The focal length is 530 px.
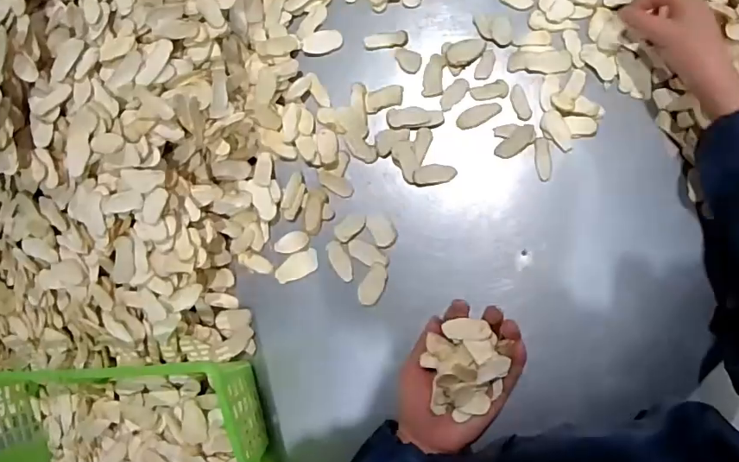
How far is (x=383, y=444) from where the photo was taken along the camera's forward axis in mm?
429

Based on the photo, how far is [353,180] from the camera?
19.03 inches

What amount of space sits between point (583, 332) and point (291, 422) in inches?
11.08

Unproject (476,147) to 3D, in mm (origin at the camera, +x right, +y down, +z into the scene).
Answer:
(95, -75, 467)

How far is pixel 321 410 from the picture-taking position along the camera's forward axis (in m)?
0.478

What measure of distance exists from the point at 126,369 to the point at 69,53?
0.932 feet

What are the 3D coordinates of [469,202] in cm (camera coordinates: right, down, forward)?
(8.8, -2.5, 46.3)

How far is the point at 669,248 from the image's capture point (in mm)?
425

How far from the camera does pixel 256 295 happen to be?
49.3cm

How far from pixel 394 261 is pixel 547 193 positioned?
148mm

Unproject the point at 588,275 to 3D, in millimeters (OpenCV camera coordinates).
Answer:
(189, 41, 436)

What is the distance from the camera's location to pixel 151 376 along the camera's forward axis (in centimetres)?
45.7

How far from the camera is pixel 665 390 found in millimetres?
415

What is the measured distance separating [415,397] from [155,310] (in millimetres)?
238

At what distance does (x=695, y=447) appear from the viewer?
248mm

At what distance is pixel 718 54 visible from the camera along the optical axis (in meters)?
0.338
